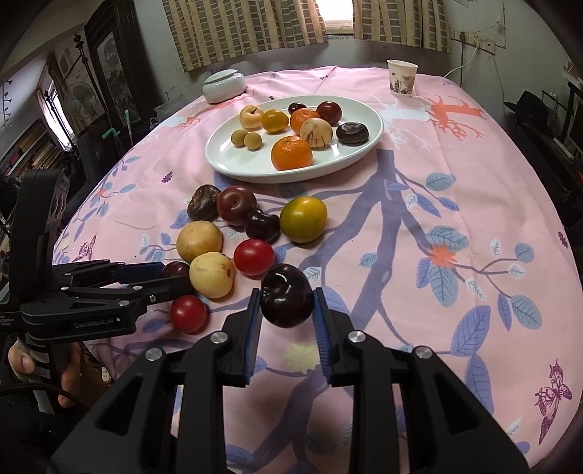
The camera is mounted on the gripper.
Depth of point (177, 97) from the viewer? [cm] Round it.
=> 97 centimeters
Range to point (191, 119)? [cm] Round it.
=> 51 centimeters
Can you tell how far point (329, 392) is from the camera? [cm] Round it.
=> 11 centimeters
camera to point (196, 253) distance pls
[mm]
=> 184 millimeters
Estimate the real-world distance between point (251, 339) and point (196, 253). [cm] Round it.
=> 12 centimeters
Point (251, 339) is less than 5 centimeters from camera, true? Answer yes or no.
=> no
